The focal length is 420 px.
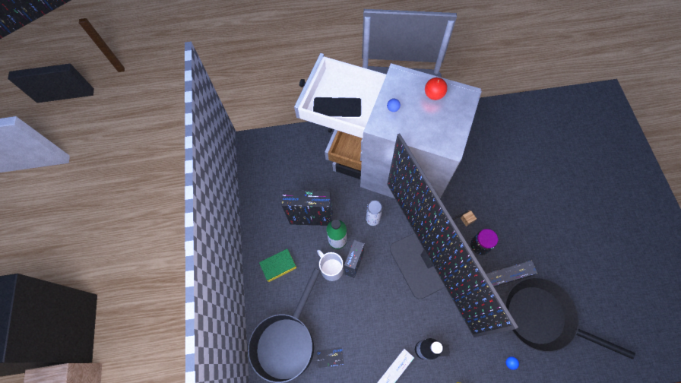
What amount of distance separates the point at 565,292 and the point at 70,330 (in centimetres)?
217.1

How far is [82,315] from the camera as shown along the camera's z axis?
6.921ft

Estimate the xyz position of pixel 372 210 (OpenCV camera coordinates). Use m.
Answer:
(0.112, 0.067, 1.434)

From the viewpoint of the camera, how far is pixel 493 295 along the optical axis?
3.256 ft

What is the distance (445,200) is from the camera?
5.199 ft

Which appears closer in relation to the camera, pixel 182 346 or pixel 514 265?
pixel 514 265

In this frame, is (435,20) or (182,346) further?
(182,346)

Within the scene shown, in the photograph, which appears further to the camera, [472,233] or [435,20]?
[435,20]

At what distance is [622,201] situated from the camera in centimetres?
156.7

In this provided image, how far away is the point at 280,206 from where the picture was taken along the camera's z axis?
1.592m

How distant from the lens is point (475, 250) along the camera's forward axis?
1485 millimetres

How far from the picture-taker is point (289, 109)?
8.839 feet

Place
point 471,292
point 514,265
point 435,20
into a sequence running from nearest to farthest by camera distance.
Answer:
point 471,292 < point 514,265 < point 435,20

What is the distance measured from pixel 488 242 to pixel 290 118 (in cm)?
163.2

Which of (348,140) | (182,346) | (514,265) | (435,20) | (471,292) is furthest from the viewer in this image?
(182,346)

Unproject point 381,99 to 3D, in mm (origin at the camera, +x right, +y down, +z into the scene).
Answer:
(127, -283, 1271)

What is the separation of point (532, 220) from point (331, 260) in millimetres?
761

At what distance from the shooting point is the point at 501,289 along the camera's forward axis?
1.455 meters

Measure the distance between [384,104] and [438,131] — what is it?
18.3 cm

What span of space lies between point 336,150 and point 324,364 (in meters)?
0.752

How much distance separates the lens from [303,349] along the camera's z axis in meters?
1.390

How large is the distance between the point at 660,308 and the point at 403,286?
0.873 metres

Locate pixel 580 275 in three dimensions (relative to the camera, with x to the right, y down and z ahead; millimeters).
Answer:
(847, 297, 1466)
